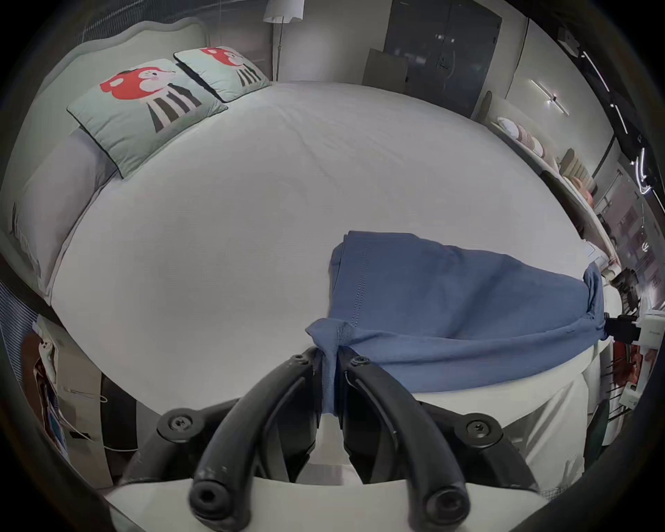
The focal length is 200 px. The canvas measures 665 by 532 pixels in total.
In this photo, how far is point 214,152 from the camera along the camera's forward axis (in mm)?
278

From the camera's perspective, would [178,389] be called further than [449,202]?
No

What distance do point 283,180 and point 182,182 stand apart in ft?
0.559

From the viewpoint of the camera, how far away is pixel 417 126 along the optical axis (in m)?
0.439

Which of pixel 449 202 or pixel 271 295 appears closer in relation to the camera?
pixel 271 295

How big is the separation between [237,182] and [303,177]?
0.090m

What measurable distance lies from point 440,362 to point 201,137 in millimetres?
578

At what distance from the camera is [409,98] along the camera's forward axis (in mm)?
798

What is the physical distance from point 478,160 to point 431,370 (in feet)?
1.756

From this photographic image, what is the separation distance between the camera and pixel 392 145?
326 millimetres

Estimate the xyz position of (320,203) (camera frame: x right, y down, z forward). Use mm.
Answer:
(-14, -71, 217)

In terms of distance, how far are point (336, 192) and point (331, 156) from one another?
0.307ft

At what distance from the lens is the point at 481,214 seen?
0.802 ft

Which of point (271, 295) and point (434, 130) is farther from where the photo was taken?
point (434, 130)

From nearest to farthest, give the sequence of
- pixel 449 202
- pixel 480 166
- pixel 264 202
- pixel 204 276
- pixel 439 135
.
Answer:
pixel 204 276 < pixel 264 202 < pixel 449 202 < pixel 480 166 < pixel 439 135

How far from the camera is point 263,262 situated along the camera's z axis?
17.5cm

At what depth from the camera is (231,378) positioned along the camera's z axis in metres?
0.125

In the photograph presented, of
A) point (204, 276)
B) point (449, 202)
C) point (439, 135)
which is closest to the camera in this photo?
point (204, 276)

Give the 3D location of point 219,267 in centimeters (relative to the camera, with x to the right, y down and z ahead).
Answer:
(-10.9, 0.2, 16.9)

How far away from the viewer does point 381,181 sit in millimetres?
252

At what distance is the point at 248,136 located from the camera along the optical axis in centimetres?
31.1

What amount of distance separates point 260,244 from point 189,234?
9.1 centimetres

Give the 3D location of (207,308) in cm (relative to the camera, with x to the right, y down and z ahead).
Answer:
(-11.1, 3.7, 15.0)
